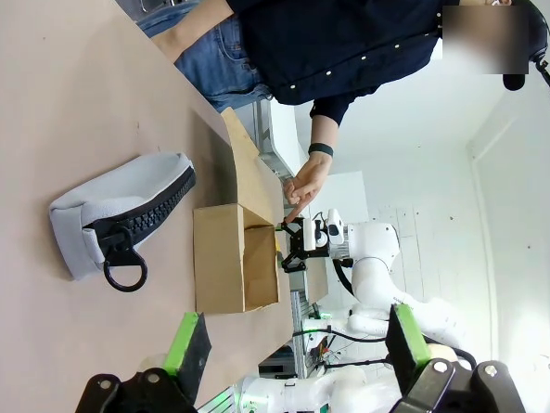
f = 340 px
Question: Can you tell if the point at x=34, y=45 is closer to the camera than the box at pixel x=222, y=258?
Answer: yes

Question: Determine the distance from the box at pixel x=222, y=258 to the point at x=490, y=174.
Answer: 126.3 inches

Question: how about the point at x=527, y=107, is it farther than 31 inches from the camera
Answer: yes

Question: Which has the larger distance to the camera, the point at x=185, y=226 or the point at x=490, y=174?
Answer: the point at x=490, y=174

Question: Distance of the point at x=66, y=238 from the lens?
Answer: 10.5 inches

